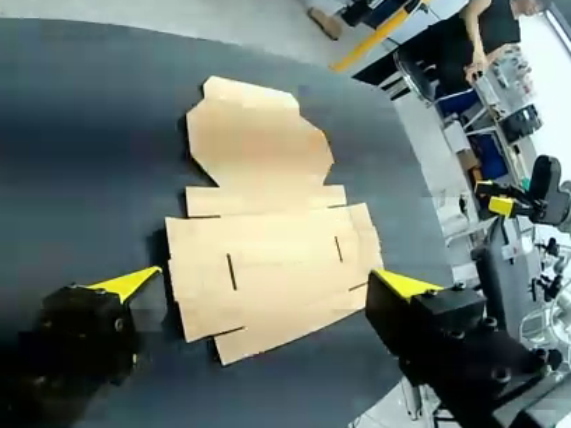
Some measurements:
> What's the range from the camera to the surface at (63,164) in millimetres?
Around 251 mm.
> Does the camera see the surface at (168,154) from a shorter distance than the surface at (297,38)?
Yep.
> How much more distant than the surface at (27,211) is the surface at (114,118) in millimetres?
Around 85 mm.
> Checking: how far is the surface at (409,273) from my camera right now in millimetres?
Around 583 mm.
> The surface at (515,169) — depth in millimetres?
Around 3193 mm.
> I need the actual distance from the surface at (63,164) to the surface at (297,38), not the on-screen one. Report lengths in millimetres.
Around 2239 mm.
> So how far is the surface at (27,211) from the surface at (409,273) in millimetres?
Around 648 mm.
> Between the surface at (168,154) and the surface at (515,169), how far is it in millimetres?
Around 4446 mm.
